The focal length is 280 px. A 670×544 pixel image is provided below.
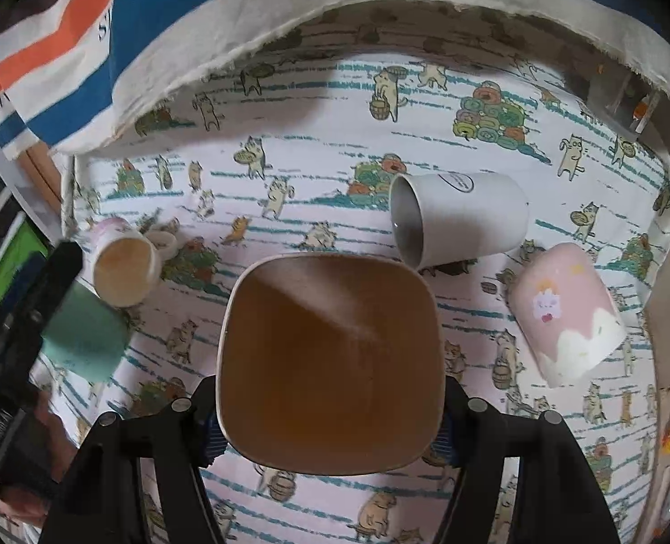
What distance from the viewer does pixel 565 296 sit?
0.460ft

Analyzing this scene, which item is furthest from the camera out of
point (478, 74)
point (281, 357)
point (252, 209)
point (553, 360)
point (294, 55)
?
point (252, 209)

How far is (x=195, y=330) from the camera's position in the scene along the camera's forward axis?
225 millimetres

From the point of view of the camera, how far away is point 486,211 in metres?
0.19

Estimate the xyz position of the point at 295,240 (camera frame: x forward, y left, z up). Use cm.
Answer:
(27.4, 3.9, 3.1)

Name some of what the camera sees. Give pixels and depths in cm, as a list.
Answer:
- worktop (329, 108): 23.3 cm
- white cup (460, 217): 18.7 cm
- pink cup (564, 316): 13.9 cm

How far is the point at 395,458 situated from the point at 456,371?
0.473 feet

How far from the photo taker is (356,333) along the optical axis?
0.11m

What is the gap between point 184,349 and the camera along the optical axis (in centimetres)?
21.4

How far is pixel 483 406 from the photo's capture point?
0.238ft

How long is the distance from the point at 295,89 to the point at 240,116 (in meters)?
0.07

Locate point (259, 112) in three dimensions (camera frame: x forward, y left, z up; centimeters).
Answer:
(24.6, 7.7, 16.7)

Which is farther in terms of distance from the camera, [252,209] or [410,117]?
[252,209]

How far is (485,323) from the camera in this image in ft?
0.68

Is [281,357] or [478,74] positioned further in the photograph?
[478,74]

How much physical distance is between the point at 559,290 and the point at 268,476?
0.24m

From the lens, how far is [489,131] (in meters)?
0.20

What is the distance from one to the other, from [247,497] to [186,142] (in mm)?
379
